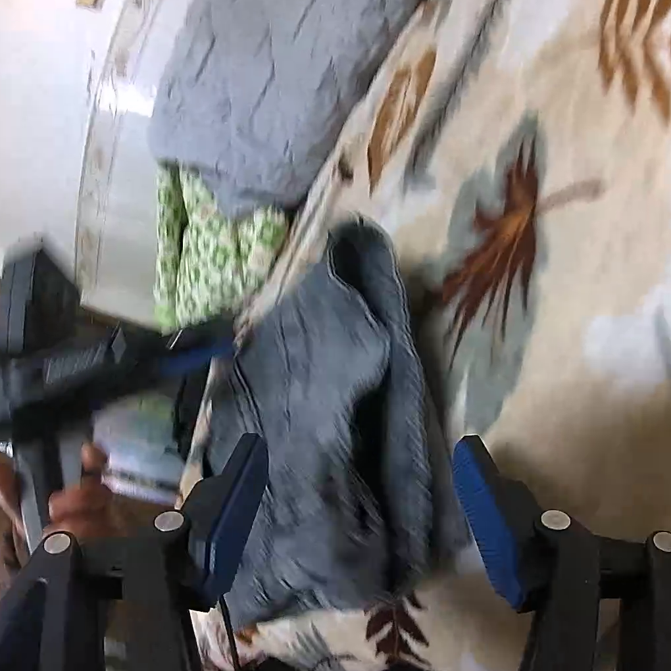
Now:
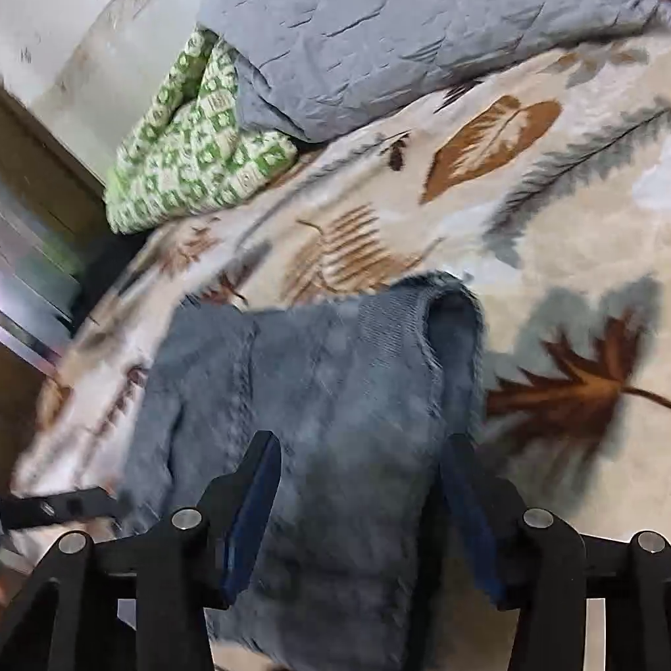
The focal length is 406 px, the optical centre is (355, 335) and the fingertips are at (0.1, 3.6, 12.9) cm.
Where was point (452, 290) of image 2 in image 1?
[347, 221]
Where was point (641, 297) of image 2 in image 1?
[526, 132]
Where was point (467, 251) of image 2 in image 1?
[393, 198]
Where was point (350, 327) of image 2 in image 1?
[292, 301]
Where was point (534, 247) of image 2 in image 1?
[444, 161]
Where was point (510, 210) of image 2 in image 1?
[417, 148]
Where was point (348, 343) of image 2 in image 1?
[297, 314]
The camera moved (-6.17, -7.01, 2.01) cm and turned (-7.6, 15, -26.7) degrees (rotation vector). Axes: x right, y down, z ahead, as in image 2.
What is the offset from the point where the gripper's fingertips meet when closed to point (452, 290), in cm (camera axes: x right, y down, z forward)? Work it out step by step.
Same point in image 1: (347, 221)
Lens distortion: small
Corrected for the turn = (347, 221) rotated by (7.6, -15, 26.7) degrees = (309, 143)
Shift in y = 143 - 290 = -147 px
Pixels from centre = 143 - 335 = -192 px
Depth = (focal length * move down - pixels from centre * move ahead) / shift = (406 * (-7.01) - (-192) * 2.01) / (-147) = (-2846.06 - (-385.92)) / (-147) = -2460.14 / (-147) = 16.7 cm
Right of the camera = (x - centre x) * depth / focal length = (452 - 355) * 16.7 / 406 = 4.0 cm
Down from the camera = (y - centre y) * depth / focal length = (290 - 335) * 16.7 / 406 = -1.9 cm
Offset = (right, down, depth) - fingertips = (4.0, -1.9, 16.7) - (0.1, 3.6, 12.9) = (3.9, -5.5, 3.8) cm
Between the fingers? no
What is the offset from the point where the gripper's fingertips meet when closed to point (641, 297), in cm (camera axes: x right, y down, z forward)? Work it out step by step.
Same point in image 1: (526, 132)
Lens distortion: too large to triangulate
Depth: about 17.2 cm
Right of the camera: about 14.9 cm
Down from the camera: about -2.0 cm
Offset = (right, down, depth) - fingertips = (14.9, -2.0, 17.2) - (0.1, 3.6, 12.9) = (14.8, -5.6, 4.3) cm
Between the fingers? no
